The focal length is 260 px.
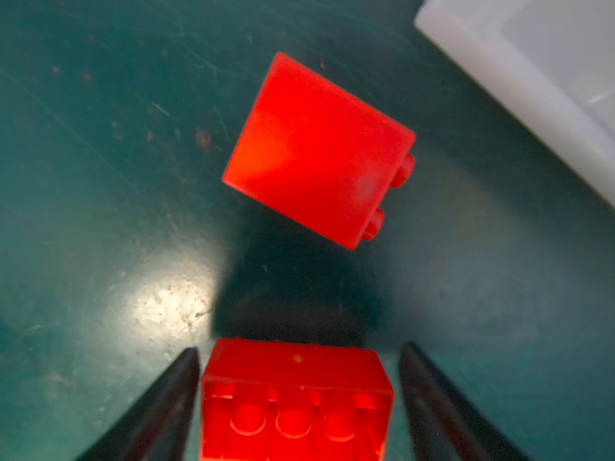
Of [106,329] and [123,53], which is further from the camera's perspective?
[106,329]

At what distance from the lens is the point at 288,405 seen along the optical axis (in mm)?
87

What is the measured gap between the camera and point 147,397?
0.068 m

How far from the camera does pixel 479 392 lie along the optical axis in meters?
0.126

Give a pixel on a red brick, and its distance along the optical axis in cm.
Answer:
[298, 402], 8.7 cm

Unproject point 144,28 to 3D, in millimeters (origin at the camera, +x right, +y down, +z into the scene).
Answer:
(-56, -65, 81)

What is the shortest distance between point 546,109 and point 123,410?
18.1cm

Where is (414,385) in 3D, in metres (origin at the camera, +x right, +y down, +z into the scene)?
(0.034, 0.046, 0.089)

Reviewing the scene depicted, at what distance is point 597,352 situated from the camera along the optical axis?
0.125 metres

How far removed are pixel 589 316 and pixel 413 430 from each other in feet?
0.305

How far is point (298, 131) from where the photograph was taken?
2.51 inches

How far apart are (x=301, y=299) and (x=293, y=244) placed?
0.023 meters

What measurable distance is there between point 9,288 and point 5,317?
0.041ft

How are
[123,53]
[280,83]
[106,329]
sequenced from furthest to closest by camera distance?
[106,329]
[123,53]
[280,83]

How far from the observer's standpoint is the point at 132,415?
0.063 metres

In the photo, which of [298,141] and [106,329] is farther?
[106,329]

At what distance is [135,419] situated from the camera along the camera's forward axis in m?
0.062

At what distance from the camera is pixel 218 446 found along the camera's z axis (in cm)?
8.6
